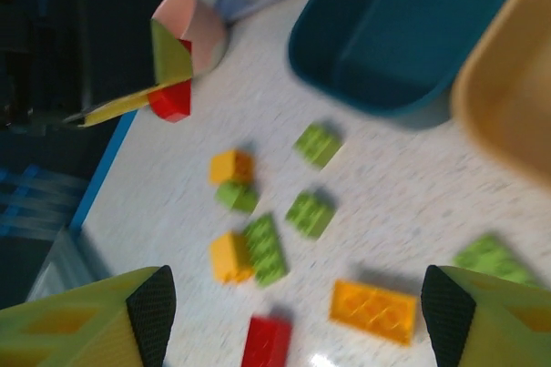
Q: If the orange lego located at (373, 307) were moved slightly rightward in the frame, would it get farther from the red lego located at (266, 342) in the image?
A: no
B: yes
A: B
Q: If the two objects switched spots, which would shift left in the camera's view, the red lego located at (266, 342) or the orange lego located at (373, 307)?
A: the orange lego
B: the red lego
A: A
